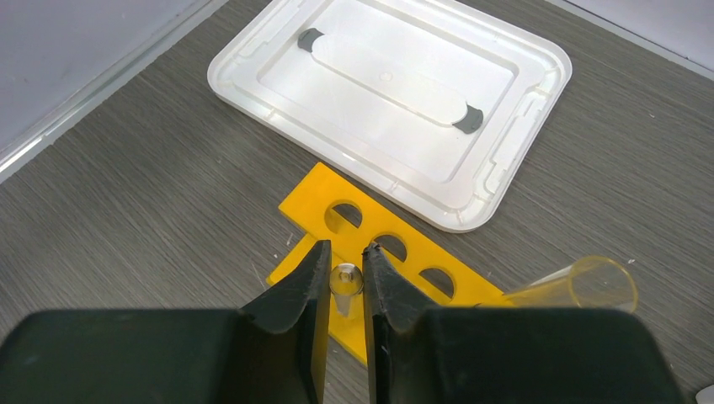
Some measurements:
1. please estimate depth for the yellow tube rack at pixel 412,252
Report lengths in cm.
About 20.1 centimetres
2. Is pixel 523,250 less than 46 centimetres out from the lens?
Yes
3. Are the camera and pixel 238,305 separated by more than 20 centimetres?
Yes
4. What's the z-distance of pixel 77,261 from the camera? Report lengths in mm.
About 300 millimetres
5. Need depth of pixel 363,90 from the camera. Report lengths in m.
About 0.347 metres
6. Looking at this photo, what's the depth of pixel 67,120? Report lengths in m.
About 0.355 metres
